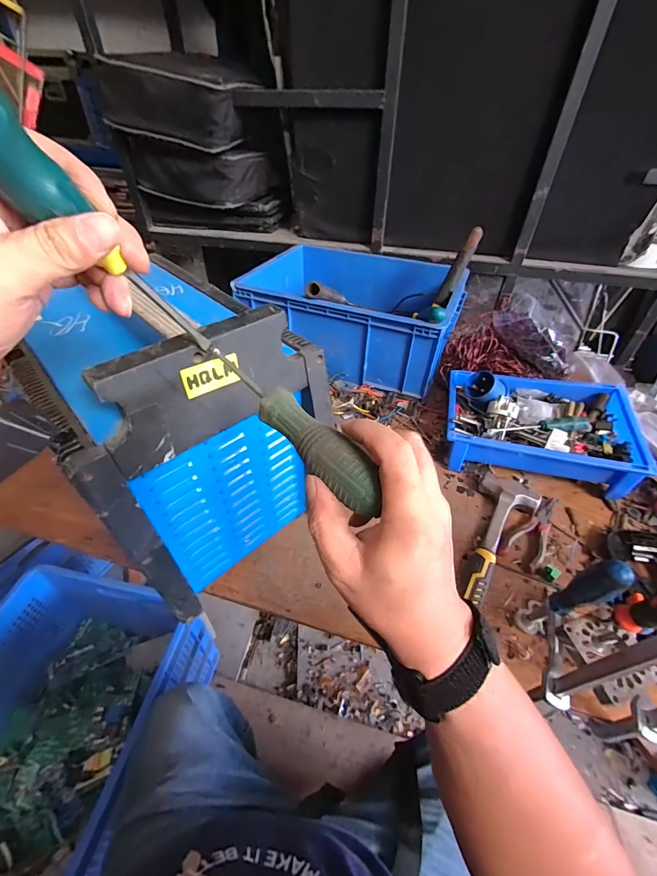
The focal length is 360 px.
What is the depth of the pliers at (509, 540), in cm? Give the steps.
Edges: (498, 555), (557, 501)
Physical size across the line of sight ~ 12.4 cm
Size in pixels = sqrt((557 - 498)**2 + (555 - 501)**2) = 80 px
Distance = focal length * physical size / size in pixels = 360 * 12.4 / 80 = 55.8 cm
